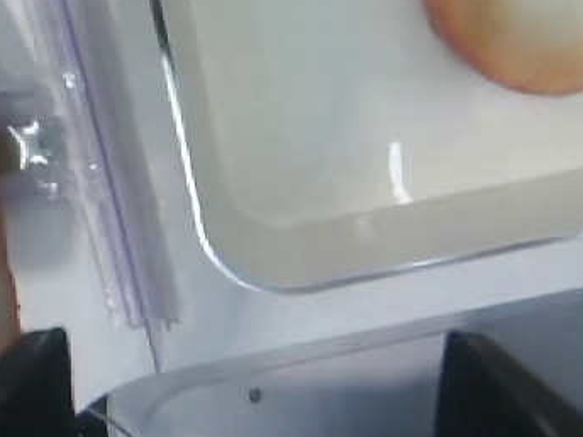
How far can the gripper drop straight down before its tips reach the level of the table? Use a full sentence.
The tool tip's height over the table is 13.2 cm.
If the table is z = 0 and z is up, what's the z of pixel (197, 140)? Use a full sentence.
Relative to the table, the height of pixel (197, 140) is 0.0 cm.
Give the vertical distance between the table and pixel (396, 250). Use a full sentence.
Measured up from the table, pixel (396, 250) is at 1.9 cm.
